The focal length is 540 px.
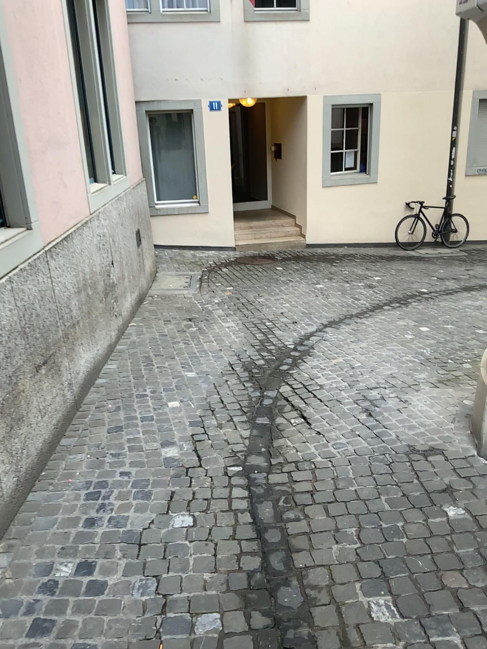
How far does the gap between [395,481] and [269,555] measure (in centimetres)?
84

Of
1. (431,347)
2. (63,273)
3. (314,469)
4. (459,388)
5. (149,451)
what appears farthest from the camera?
(431,347)

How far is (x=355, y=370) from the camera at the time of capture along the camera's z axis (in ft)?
14.4

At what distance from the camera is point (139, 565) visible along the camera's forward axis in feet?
7.46

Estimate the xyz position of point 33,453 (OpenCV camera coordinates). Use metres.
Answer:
(-1.06, 0.69, 2.74)

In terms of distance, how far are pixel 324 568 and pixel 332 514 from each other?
363 mm

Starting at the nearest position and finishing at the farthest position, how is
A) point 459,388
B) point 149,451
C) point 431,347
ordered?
point 149,451, point 459,388, point 431,347

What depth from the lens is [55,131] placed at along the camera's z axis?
3.74 meters

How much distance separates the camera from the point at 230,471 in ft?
9.86

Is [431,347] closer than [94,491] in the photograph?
No

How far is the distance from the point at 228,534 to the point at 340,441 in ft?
3.47

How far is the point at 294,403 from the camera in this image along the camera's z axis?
12.6 feet

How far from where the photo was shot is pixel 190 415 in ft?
12.2

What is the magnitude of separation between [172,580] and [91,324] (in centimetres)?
246

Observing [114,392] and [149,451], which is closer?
[149,451]

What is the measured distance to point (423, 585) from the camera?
2.09 m

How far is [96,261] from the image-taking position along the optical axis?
179 inches

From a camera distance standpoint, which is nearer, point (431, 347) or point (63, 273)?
point (63, 273)

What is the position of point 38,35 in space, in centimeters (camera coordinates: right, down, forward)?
(-133, -183, 351)

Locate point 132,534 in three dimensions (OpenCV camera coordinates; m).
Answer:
(-0.51, 1.00, 2.47)

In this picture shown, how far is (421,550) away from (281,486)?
0.79 metres

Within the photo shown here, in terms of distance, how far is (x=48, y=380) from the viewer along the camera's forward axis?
3.12 metres

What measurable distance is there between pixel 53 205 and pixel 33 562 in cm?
226
